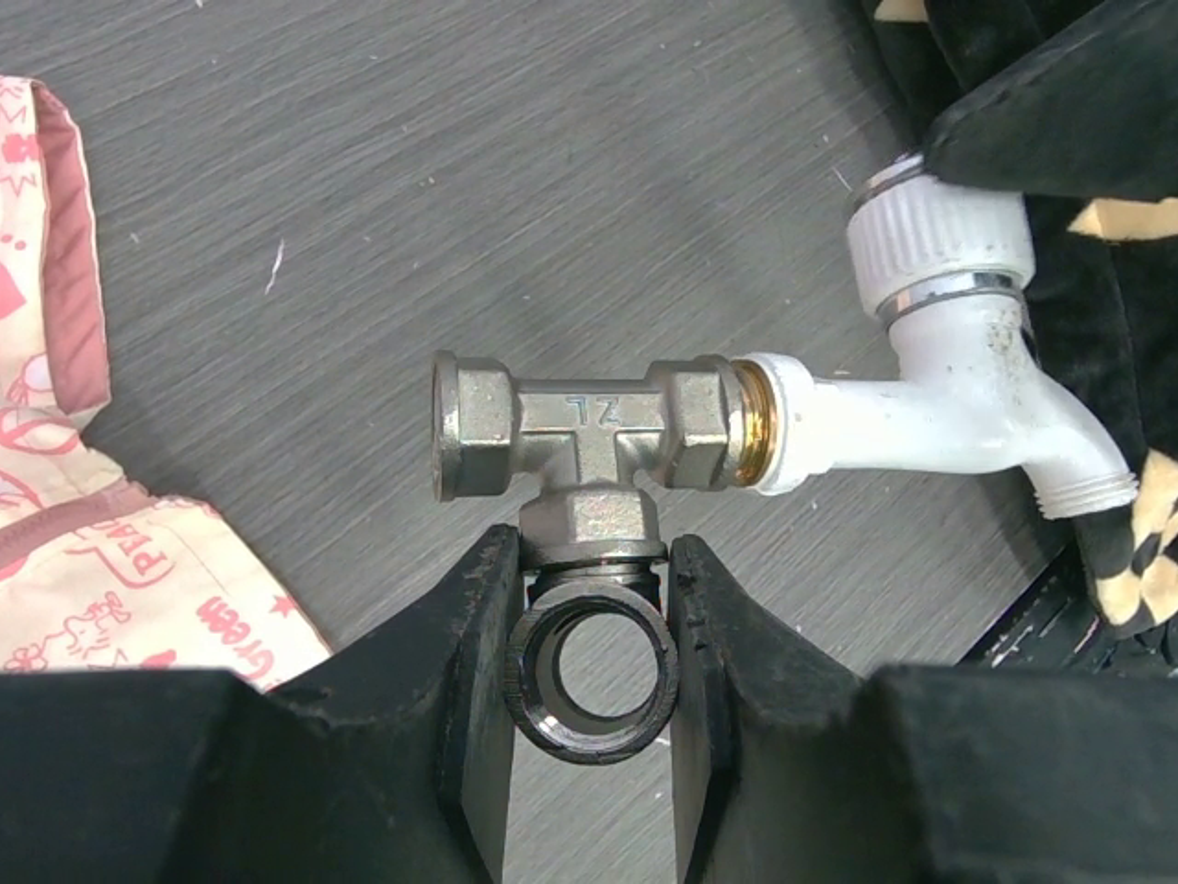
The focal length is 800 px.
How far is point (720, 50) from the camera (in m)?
0.44
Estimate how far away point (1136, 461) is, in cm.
40.3
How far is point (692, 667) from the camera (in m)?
0.09
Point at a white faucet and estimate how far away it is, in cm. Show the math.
Pixel: (974, 415)
Edges: (936, 471), (961, 188)
Apparent size = √((961 - 936)² + (471 - 188)²) = 284 px
Actual size ≈ 5.9 cm
Distance from the camera = focal length × actual size / apparent size = 800 × 5.9 / 284 = 16.6 cm
